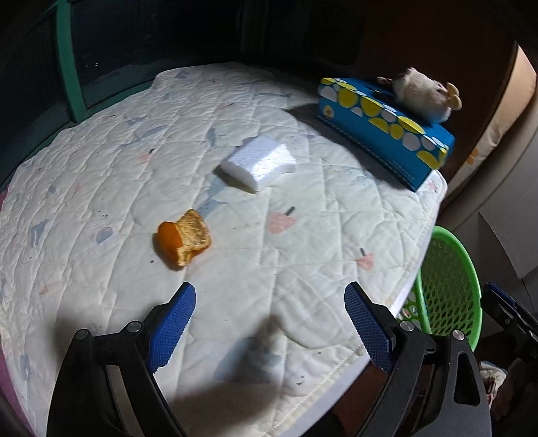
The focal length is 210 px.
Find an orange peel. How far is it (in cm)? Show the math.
Position in the image: (183, 237)
Endpoints: (174, 222), (193, 258)
Apparent size = sqrt((193 - 174)^2 + (258 - 222)^2) = 41 px
Physical size ≈ 3.4 cm
Depth = focal length * physical size / apparent size = 210 * 3.4 / 41 = 17.4 cm
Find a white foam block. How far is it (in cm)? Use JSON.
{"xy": [259, 163], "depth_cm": 21.3}
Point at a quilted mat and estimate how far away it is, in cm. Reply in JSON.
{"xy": [101, 175], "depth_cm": 22.1}
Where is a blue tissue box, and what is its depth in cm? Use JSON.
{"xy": [387, 131], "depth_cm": 23.1}
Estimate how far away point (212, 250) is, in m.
0.180
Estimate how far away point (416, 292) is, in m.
0.223
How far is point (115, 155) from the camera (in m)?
0.245
